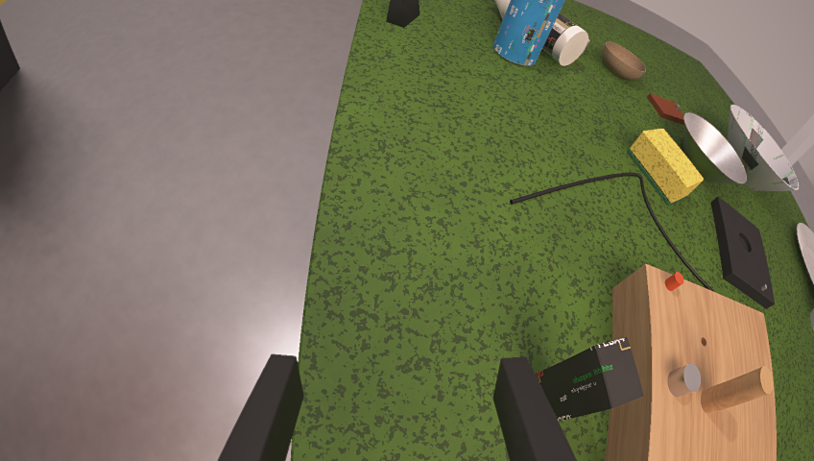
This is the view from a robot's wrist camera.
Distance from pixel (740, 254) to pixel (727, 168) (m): 0.183
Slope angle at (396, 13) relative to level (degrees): 90
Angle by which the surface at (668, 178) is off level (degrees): 90
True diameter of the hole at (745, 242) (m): 0.031
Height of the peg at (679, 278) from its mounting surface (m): 0.012
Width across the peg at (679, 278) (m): 0.011
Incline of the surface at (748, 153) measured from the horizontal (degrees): 57
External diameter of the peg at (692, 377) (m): 0.021
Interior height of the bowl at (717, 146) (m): 0.039
